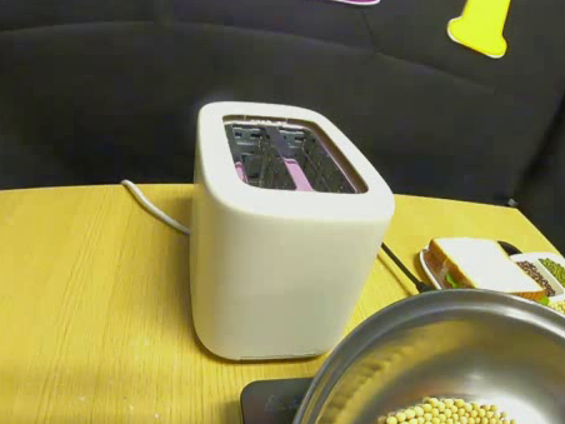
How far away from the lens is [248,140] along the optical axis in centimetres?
34.3

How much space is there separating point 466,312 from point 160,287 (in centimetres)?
27.8

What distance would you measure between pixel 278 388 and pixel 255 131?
0.775 ft

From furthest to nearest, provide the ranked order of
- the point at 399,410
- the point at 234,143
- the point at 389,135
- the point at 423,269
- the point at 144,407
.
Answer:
the point at 389,135 → the point at 423,269 → the point at 234,143 → the point at 144,407 → the point at 399,410

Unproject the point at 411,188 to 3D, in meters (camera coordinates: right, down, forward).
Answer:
(0.259, -0.063, 0.789)

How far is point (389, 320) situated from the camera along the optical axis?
197 mm

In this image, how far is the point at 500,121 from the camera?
0.732m

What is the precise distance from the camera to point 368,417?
202mm

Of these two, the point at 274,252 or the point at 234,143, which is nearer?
the point at 274,252

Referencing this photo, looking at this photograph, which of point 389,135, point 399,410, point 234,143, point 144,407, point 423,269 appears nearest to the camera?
point 399,410

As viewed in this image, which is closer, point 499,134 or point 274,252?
point 274,252

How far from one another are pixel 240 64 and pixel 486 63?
1.493ft

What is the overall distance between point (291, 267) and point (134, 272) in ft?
0.693

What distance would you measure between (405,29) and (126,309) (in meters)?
0.625

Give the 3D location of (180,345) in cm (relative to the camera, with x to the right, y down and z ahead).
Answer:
(-8.5, 12.5, 31.3)

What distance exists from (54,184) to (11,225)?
0.205 m

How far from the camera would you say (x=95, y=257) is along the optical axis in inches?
15.68

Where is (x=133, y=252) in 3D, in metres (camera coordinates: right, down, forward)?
(-0.161, 0.045, 0.416)

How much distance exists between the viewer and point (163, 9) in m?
0.499

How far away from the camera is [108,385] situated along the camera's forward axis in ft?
0.862

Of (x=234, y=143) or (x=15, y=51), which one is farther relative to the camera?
(x=15, y=51)

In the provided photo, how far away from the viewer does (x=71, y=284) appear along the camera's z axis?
0.355 m

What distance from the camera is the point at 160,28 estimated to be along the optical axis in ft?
1.695
